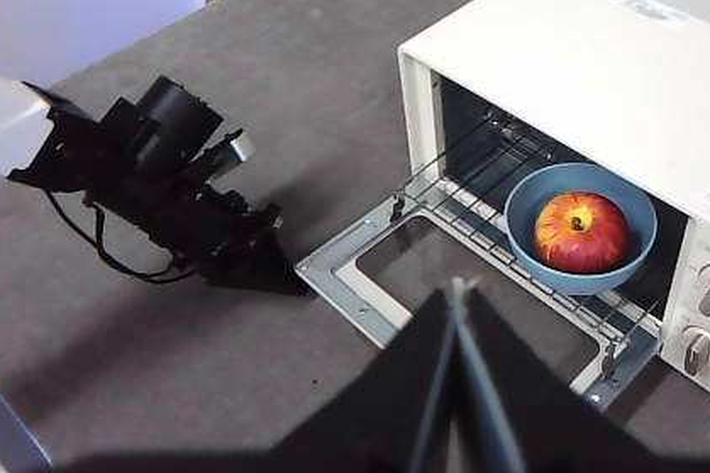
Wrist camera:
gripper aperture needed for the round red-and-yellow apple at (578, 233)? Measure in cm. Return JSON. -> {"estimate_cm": 7.2}
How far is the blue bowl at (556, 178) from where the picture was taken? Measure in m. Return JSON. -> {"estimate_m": 0.632}
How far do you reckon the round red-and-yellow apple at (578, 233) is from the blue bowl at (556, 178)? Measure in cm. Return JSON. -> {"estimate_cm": 6.6}
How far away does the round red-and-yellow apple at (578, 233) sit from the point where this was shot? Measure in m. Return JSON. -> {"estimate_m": 0.580}
